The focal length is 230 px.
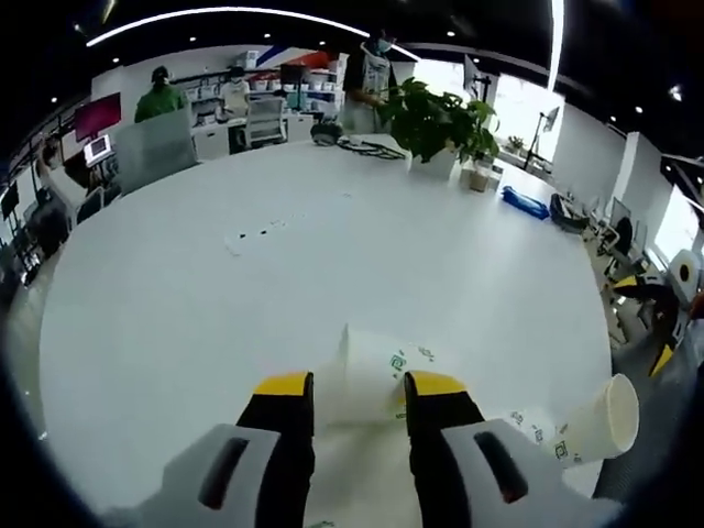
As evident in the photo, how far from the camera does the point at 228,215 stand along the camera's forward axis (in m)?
0.36

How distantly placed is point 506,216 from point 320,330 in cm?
54.6

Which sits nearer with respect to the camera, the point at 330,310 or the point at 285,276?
the point at 330,310

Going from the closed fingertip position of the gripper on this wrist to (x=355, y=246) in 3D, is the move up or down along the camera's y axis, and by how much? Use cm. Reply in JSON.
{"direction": "up", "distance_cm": 7.3}

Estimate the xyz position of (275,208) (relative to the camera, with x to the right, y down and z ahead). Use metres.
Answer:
(-0.149, -0.100, 0.395)

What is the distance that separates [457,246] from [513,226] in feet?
0.81

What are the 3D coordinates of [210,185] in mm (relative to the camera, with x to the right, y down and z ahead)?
(-371, -197, 477)

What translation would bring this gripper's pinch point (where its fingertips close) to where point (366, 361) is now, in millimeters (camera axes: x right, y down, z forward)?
(8, 6, 3)

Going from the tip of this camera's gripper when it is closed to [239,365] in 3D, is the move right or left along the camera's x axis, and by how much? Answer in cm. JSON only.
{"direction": "left", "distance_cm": 10.1}

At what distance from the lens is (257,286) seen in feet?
0.81

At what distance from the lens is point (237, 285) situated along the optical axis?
0.24 m

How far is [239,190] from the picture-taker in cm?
45.0

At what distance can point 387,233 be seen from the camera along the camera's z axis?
14.22 inches

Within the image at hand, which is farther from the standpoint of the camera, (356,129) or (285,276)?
(356,129)

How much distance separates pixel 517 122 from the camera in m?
3.49

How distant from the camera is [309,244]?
31.8 centimetres

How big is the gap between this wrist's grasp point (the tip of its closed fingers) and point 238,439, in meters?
0.08

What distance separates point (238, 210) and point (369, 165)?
1.420 feet

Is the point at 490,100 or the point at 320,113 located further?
the point at 320,113

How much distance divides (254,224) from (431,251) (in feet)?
0.92

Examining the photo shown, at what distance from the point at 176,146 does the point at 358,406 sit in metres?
1.37

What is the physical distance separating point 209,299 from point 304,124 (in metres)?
2.96

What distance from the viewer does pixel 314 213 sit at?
38.8cm

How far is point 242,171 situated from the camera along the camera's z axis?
56.0cm

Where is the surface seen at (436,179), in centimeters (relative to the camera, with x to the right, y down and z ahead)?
(23.6, -25.2, 64.1)

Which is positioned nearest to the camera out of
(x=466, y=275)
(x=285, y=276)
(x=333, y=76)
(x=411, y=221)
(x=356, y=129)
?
(x=285, y=276)

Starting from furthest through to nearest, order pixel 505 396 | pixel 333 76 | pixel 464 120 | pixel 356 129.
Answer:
pixel 333 76 > pixel 356 129 > pixel 464 120 > pixel 505 396
